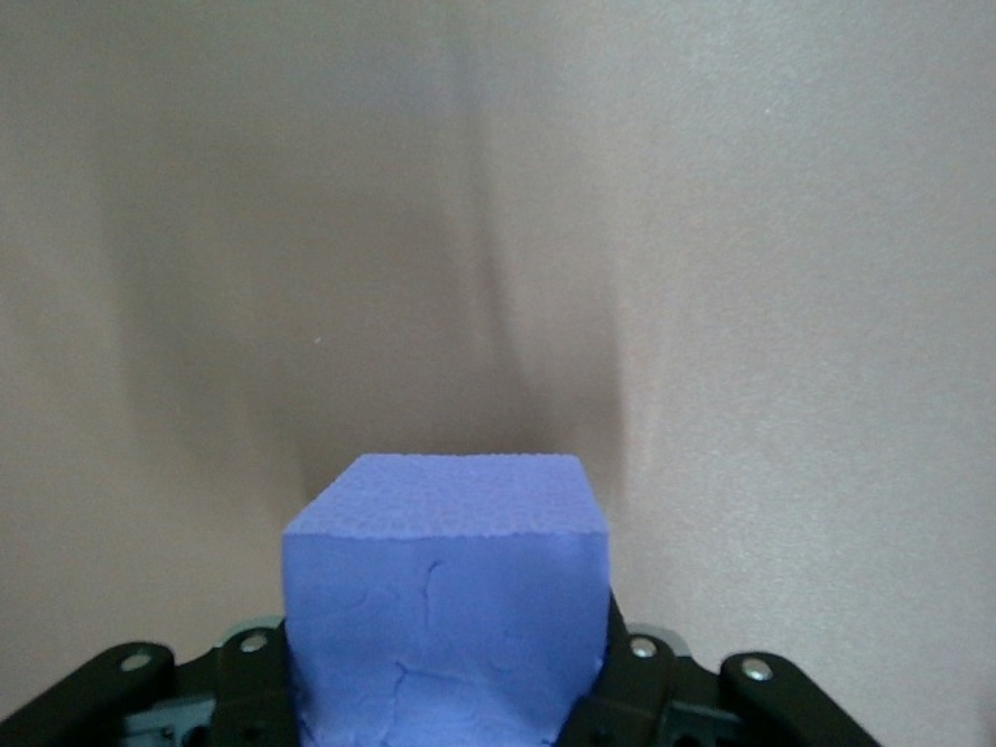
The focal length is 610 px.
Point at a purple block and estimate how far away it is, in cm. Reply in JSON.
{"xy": [447, 576], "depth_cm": 10.7}
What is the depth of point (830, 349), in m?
0.163
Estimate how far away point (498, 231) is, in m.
0.170
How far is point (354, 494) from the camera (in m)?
0.132
